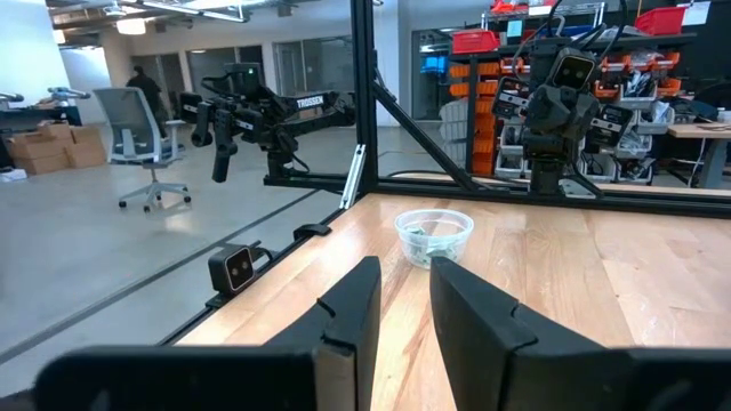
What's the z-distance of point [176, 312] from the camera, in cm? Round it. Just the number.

194

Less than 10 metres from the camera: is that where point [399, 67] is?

yes

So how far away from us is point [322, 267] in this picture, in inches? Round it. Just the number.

20

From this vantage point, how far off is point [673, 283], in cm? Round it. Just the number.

42

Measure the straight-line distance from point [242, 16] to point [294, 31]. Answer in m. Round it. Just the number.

0.81

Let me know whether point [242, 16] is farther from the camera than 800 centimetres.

no

